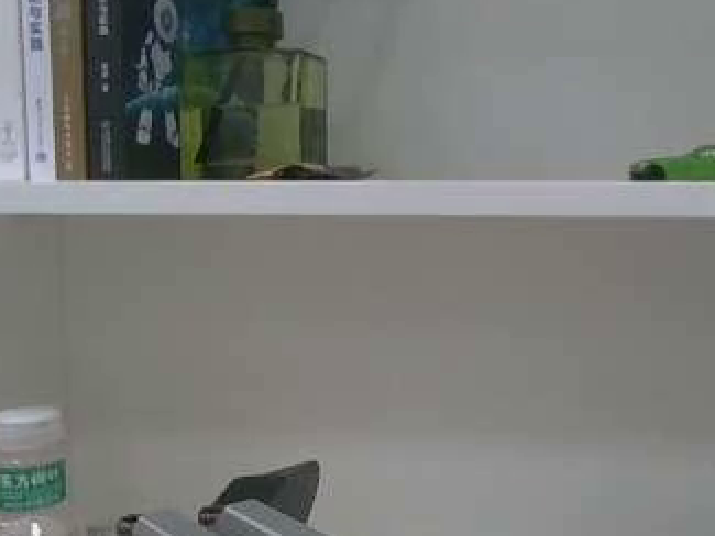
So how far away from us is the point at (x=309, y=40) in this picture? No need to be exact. 71 centimetres
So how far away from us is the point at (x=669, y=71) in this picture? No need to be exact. 64 centimetres
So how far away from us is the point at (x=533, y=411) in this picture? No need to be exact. 68 centimetres
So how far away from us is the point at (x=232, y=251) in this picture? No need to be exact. 74 centimetres
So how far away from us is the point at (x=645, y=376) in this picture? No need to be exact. 66 centimetres
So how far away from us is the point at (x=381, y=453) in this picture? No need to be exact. 72 centimetres
